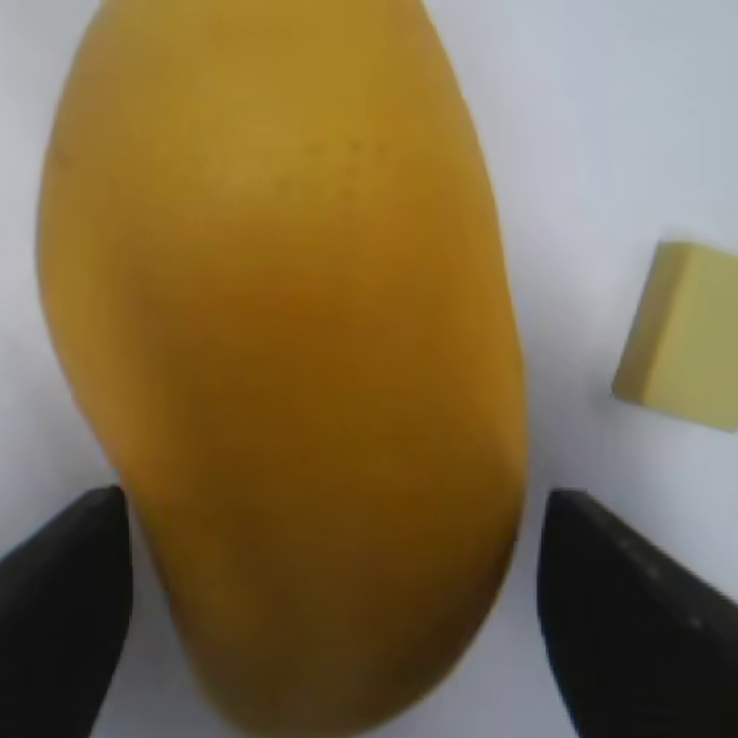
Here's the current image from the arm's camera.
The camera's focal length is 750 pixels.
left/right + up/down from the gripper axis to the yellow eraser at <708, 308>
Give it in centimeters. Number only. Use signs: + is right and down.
(6.9, -2.9)
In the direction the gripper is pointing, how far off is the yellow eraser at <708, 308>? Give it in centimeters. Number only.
3.2
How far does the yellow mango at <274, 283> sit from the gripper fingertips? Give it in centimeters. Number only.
5.7
